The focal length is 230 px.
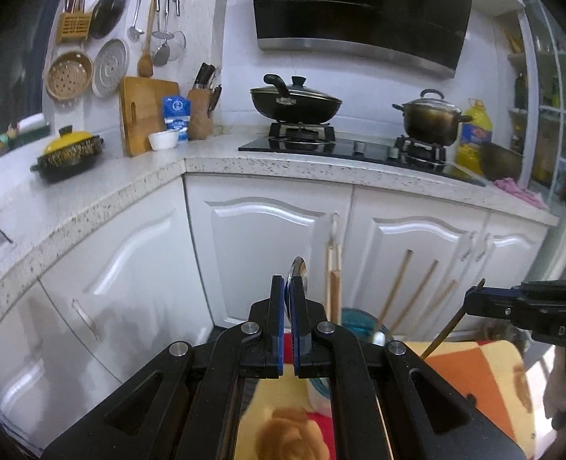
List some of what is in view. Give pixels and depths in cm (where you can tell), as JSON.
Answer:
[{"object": "metal spoon", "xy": [299, 272]}, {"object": "wok", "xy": [295, 102], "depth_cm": 58.6}, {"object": "oil bottle", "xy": [473, 135]}, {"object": "fork", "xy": [444, 335]}, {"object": "speckled counter", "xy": [325, 165], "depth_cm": 48.3}, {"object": "pot", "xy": [431, 120], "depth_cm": 57.4}]

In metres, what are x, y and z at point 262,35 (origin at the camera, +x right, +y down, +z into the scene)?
(-0.089, -0.810, 0.691)

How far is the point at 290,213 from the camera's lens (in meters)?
0.582

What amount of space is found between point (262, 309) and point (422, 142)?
2.608 feet

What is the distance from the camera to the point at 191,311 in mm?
699

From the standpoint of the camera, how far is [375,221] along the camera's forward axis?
554mm

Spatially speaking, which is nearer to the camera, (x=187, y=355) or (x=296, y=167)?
(x=187, y=355)

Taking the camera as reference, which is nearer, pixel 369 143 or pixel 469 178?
pixel 469 178

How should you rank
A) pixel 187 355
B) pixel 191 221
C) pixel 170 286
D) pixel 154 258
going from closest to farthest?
pixel 187 355 < pixel 154 258 < pixel 170 286 < pixel 191 221

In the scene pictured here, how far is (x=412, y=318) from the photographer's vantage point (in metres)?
0.705

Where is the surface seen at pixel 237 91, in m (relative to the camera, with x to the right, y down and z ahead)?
(-0.221, -0.665, 0.937)

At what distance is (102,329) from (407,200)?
0.735 meters

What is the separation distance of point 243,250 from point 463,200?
2.072 feet

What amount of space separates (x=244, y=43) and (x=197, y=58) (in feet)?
0.773

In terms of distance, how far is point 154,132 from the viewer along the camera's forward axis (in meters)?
0.676

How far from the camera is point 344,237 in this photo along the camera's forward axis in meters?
0.589

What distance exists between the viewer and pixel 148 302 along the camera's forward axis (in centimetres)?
46.5

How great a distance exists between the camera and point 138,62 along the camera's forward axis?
0.537 meters
